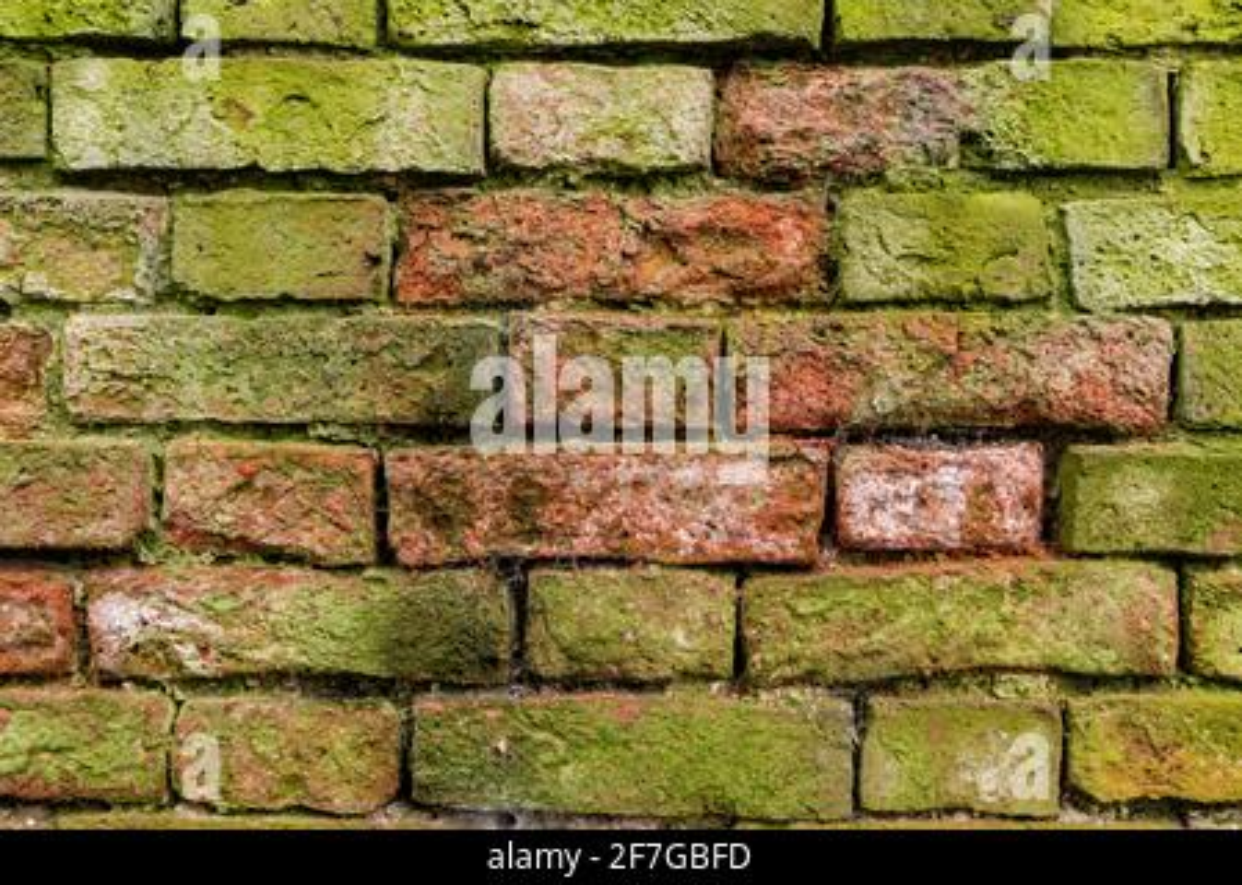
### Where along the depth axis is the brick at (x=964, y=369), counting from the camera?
Looks like 36.8 inches.

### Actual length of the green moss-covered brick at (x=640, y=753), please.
It comes to about 8.7 inches.

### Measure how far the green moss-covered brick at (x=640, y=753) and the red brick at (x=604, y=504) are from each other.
Close to 5.0 inches.

